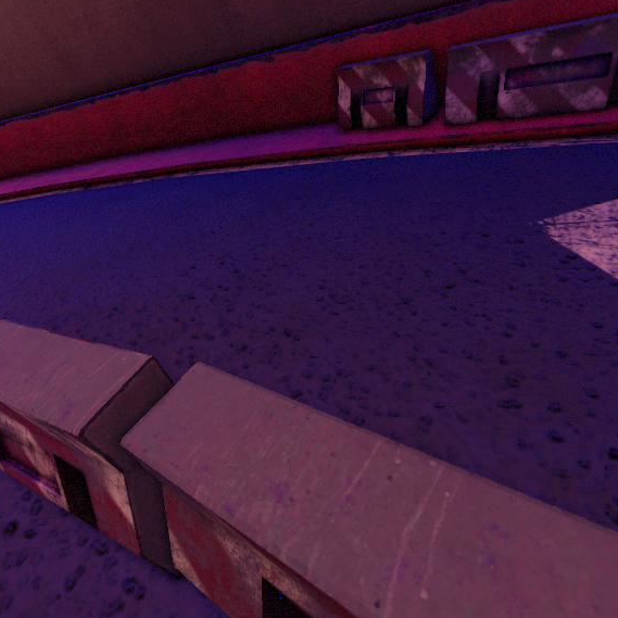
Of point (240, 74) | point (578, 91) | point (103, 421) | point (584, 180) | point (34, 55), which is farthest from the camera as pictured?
point (34, 55)

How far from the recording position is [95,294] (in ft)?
11.8

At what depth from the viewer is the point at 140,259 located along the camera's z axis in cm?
402

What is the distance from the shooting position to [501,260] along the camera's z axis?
2.55 meters

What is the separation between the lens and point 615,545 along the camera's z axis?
1.84 feet

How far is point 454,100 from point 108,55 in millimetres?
7736

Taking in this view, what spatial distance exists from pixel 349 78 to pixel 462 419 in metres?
5.62

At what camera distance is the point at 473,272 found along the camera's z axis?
8.27 ft

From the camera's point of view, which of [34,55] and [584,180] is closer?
[584,180]

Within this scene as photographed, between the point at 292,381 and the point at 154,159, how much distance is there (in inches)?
287

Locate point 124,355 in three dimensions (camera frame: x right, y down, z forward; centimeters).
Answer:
(-65, 16, 125)

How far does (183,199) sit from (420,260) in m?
4.06

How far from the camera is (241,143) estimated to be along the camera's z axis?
6829mm

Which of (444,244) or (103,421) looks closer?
(103,421)

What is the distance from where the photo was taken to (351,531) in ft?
2.19

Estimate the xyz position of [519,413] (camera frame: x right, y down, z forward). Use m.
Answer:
(1.01, 0.50, 1.65)

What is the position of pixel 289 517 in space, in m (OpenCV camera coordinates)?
(-0.04, 0.42, 0.71)

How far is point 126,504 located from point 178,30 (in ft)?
29.1

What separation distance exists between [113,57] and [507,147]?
8.51 m

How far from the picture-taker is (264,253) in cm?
345

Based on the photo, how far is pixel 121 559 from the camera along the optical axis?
1.58 m

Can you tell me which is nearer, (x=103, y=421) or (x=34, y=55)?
(x=103, y=421)

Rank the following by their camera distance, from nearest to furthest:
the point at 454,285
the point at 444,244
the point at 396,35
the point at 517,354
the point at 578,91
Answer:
the point at 517,354
the point at 454,285
the point at 444,244
the point at 578,91
the point at 396,35
